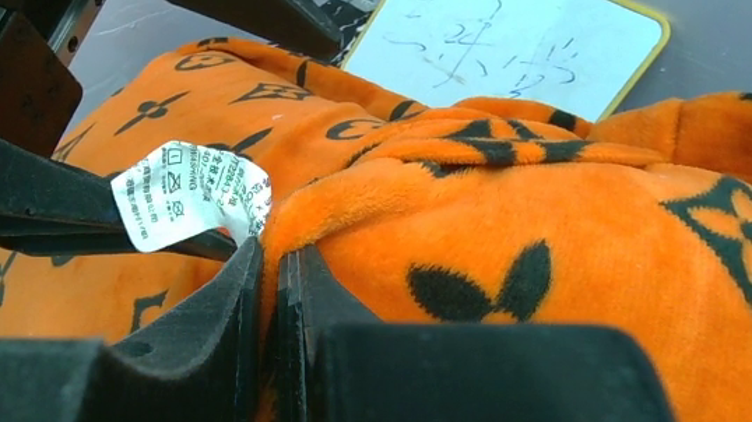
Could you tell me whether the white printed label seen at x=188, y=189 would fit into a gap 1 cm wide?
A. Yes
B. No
B
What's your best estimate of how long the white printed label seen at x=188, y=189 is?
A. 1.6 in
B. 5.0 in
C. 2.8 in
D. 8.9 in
A
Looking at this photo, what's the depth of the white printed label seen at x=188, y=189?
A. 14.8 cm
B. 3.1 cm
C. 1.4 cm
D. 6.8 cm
A
